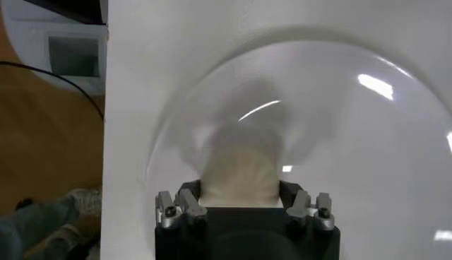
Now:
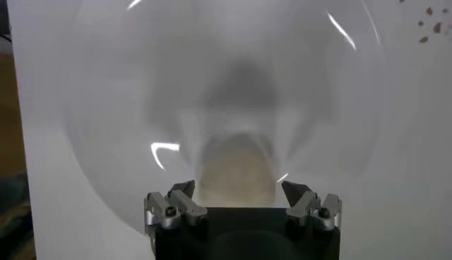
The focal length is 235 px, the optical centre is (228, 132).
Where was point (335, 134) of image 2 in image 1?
[406, 237]
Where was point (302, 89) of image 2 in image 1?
[373, 189]
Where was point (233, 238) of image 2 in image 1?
on the gripper
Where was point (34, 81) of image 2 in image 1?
[117, 165]
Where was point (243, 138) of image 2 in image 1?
hidden
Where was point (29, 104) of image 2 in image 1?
[110, 186]
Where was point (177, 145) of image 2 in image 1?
hidden
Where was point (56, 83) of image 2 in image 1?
[136, 168]
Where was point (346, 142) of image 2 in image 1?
[419, 246]
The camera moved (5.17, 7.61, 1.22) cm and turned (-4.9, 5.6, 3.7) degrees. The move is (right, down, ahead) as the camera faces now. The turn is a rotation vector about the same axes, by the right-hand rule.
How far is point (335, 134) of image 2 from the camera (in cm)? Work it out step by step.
Same point in image 1: (406, 237)
Lens distortion: small
Without the rotation = (406, 237) rotated by (4.9, -5.6, -3.7) degrees = (373, 198)
Shift in y = 198 - 134 = 64 px
Pixels from centre = 198 - 132 = 66 px
Depth = (focal length · move down - pixels from centre · move ahead) / shift = (235 · 7.61 - 66 · 1.22) / 64 = (1788.35 - 80.52) / 64 = 1707.83 / 64 = 26.7 cm
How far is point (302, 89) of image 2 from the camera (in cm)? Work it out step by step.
Same point in image 1: (373, 189)
Lens distortion: small
Without the rotation = (373, 189) rotated by (4.9, -5.6, -3.7) degrees = (344, 158)
Shift in y = 158 - 89 = 69 px
Pixels from centre = 158 - 132 = 26 px
Depth = (focal length · move down - pixels from centre · move ahead) / shift = (235 · 7.61 - 26 · 1.22) / 69 = (1788.35 - 31.72) / 69 = 1756.63 / 69 = 25.5 cm
